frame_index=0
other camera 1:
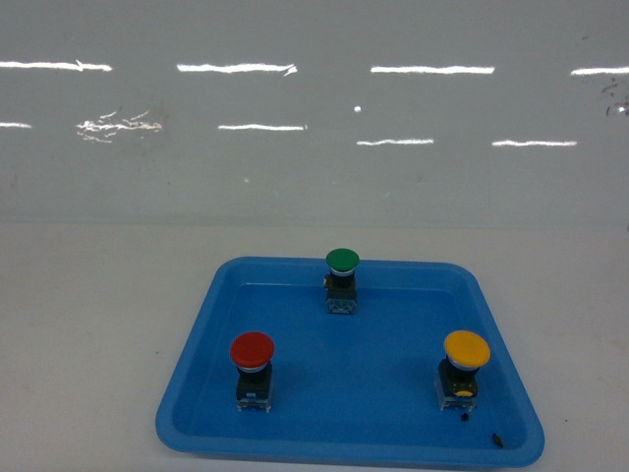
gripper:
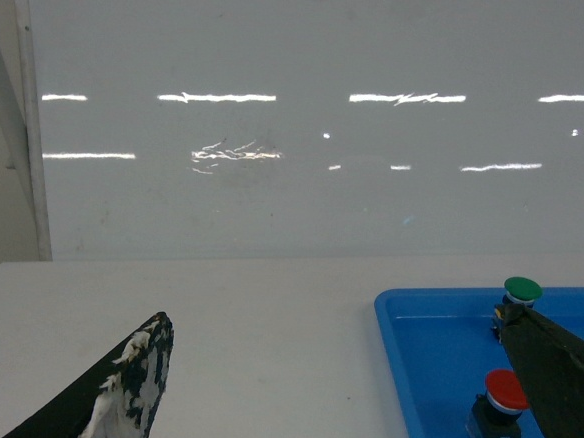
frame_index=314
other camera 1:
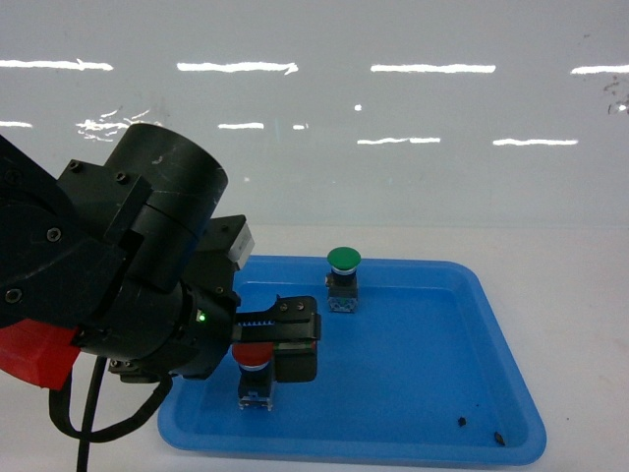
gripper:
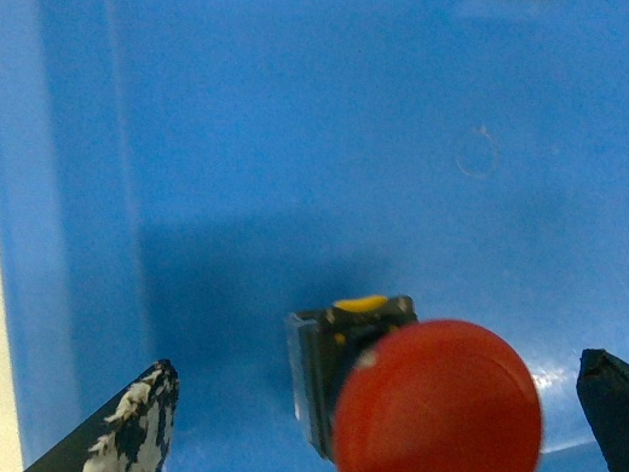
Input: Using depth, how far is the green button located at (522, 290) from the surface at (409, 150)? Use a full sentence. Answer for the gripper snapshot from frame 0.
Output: Measured point to point, the green button located at (522, 290) and the surface at (409, 150) are 287 millimeters apart.
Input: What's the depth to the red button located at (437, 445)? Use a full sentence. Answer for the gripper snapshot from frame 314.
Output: The red button located at (437, 445) sits 74 millimeters from the camera.
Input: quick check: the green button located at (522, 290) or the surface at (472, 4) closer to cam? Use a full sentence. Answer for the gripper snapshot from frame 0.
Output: Comparing the green button located at (522, 290) with the surface at (472, 4), the nearer to the camera is the green button located at (522, 290).
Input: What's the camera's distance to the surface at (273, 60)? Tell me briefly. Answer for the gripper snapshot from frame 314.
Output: The surface at (273, 60) is at a depth of 155 millimeters.
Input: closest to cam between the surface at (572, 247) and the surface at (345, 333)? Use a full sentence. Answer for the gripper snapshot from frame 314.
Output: When the surface at (572, 247) and the surface at (345, 333) are compared by distance to the camera, the closer is the surface at (345, 333).
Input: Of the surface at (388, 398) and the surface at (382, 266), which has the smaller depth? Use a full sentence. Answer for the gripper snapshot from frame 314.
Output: Comparing the surface at (388, 398) with the surface at (382, 266), the nearer to the camera is the surface at (388, 398).
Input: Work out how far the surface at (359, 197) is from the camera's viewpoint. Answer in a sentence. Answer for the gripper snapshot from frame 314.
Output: The distance between the camera and the surface at (359, 197) comes out to 155 millimeters.
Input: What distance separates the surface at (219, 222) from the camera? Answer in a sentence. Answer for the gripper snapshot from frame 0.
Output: The distance between the camera and the surface at (219, 222) comes out to 653 millimeters.
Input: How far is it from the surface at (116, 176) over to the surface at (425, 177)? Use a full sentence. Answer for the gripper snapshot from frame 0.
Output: The distance from the surface at (116, 176) to the surface at (425, 177) is 486 millimeters.
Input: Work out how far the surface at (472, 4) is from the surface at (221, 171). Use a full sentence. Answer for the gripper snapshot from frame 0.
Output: Between the surface at (472, 4) and the surface at (221, 171), the distance is 449 millimeters.
